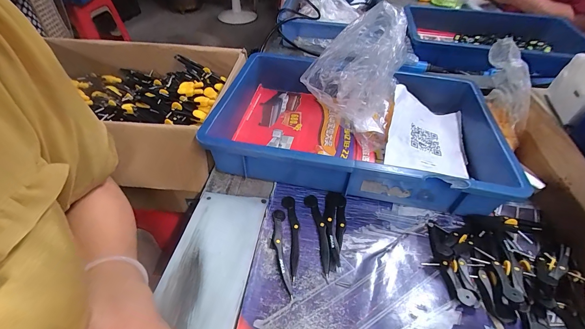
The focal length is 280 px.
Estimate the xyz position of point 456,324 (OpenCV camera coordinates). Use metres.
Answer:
(0.175, 0.171, 0.300)

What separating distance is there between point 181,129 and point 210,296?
0.231m

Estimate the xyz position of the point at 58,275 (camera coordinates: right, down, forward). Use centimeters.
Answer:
(-17.3, 8.2, 20.7)

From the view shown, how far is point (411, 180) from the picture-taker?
358 millimetres

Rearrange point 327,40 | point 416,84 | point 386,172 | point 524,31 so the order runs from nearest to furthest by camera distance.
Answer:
1. point 386,172
2. point 416,84
3. point 327,40
4. point 524,31

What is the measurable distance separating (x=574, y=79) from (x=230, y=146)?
0.484m

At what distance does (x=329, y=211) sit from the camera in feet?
1.306

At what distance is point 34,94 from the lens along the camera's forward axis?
21.1 cm

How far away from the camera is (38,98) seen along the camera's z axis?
215 mm

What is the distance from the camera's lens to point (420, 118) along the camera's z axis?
0.514 meters

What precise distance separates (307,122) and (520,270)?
1.232ft

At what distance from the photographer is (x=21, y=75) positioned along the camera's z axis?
0.657ft

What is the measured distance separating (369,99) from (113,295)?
437mm

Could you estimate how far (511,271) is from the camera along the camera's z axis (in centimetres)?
31.9

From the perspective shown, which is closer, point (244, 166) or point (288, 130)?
point (244, 166)

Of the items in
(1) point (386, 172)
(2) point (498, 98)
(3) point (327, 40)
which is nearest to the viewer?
(1) point (386, 172)

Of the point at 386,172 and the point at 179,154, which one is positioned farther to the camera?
the point at 179,154

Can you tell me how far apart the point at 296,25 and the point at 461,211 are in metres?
0.562

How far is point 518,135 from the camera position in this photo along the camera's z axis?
0.445 meters

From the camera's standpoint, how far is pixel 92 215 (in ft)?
1.027

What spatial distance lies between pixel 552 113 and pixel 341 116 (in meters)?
0.311

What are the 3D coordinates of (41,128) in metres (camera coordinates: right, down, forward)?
(-0.196, -0.028, 0.218)

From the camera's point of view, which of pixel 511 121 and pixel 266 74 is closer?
pixel 511 121
